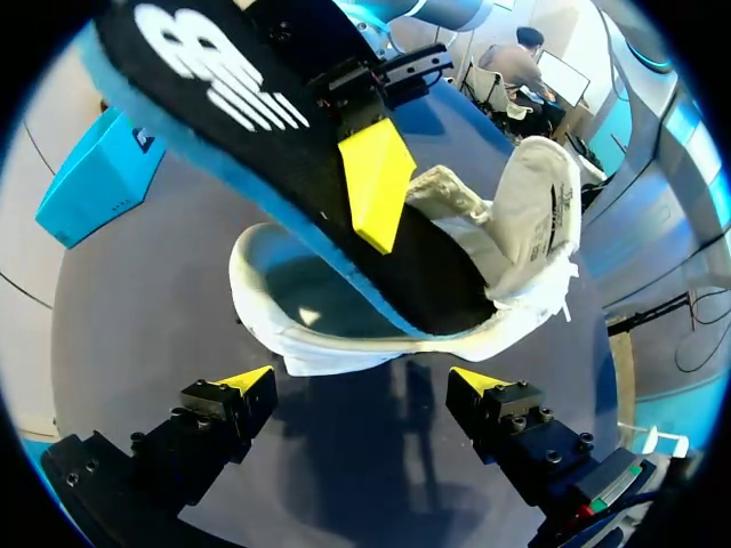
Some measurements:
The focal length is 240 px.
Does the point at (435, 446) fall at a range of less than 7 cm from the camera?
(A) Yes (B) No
B
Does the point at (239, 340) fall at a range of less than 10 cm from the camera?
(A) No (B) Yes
A
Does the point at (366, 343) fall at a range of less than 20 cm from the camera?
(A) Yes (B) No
A
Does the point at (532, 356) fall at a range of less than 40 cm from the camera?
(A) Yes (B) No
A
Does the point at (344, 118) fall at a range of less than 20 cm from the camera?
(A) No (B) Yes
B
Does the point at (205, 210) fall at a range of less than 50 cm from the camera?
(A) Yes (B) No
A
